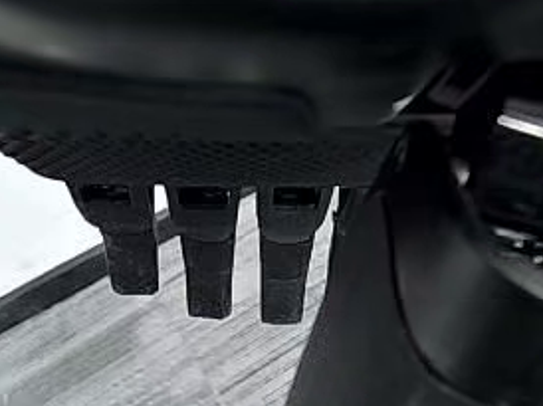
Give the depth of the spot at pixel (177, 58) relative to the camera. 5.7 cm
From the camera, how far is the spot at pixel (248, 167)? 8.2 cm
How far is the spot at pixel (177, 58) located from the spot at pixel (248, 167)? 2.7 cm
